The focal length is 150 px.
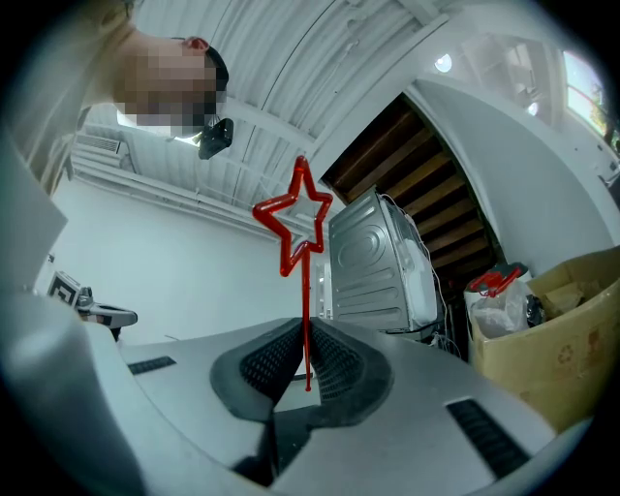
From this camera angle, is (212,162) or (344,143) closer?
(344,143)

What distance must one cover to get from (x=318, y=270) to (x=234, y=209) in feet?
5.728

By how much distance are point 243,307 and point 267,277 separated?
0.576 m

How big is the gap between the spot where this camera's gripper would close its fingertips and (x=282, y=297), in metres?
2.272

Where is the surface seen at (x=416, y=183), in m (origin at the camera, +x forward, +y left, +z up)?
(1.196, -1.049, 0.622)

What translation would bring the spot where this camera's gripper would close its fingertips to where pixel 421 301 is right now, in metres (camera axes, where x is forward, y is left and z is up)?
(0.423, -0.499, -0.188)

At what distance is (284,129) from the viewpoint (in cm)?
114.5

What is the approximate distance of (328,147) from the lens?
123.8cm

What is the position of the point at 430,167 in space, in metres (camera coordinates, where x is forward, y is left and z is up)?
(1.063, -1.154, 0.759)

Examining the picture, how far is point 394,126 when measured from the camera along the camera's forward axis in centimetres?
100.2

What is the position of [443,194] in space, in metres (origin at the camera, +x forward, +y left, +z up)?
(1.098, -1.307, 0.514)

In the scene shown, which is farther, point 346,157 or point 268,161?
point 268,161

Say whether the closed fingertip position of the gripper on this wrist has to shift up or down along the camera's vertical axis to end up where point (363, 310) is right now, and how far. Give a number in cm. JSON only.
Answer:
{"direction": "down", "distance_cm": 27.9}

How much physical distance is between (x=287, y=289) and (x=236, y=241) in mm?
1100

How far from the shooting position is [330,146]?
1226 millimetres

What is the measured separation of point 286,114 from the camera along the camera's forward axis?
1.154 meters

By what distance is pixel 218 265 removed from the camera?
6.208ft

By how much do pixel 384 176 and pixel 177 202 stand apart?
9.164ft

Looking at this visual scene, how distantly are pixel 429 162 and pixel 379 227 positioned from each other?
1085mm

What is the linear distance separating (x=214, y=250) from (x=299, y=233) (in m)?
1.313

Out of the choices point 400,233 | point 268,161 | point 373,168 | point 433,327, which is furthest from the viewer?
point 268,161

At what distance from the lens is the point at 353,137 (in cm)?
112.8

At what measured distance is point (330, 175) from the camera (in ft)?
5.560

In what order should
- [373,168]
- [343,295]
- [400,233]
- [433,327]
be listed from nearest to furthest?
1. [433,327]
2. [400,233]
3. [343,295]
4. [373,168]

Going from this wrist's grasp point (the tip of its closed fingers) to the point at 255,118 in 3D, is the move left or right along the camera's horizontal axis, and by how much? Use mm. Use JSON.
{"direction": "left", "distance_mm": 484}

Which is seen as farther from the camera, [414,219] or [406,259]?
[414,219]

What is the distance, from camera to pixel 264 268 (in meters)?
2.250
